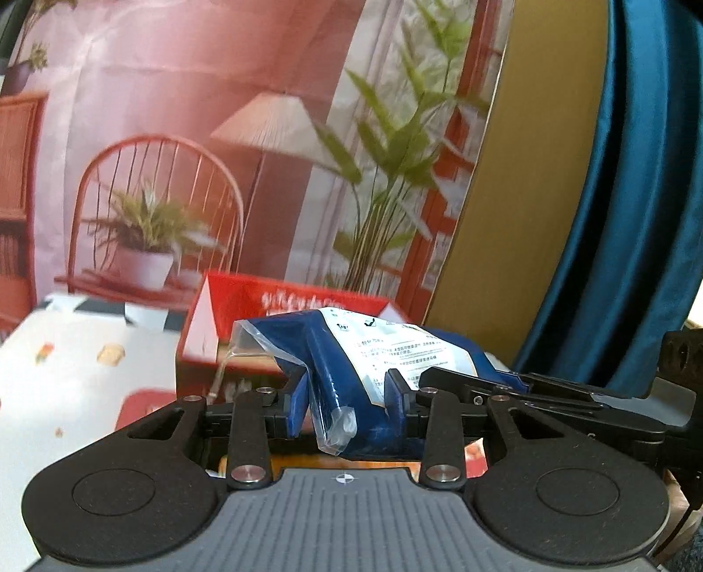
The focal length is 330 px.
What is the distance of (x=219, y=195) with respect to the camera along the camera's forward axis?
0.631m

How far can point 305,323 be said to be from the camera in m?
0.172

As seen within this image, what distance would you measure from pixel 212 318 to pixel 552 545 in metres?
0.495

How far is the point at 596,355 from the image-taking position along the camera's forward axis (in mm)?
518

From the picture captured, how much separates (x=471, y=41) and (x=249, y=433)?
91.6cm

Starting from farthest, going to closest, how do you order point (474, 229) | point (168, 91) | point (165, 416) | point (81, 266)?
point (474, 229), point (81, 266), point (168, 91), point (165, 416)

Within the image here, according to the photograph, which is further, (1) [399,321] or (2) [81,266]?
(2) [81,266]

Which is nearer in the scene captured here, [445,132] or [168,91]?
[168,91]

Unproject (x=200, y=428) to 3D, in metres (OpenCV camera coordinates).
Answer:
(-0.042, 0.040, 0.080)

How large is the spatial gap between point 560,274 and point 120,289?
1.060m

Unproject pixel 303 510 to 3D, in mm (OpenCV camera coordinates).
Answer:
(-8, 40, 49)

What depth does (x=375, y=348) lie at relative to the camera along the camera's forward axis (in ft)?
0.556

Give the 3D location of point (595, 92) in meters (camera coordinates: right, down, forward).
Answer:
(0.654, -0.525, 0.588)

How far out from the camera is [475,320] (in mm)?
853

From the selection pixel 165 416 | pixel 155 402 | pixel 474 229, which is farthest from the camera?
pixel 474 229

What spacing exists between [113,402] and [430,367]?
38.4 cm

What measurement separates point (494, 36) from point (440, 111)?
307 millimetres

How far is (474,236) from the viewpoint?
2.648 feet

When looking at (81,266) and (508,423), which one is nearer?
(508,423)

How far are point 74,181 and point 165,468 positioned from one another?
2.512 ft

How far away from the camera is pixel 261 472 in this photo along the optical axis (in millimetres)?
59

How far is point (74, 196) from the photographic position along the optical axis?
51.3 centimetres

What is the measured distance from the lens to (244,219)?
668 millimetres
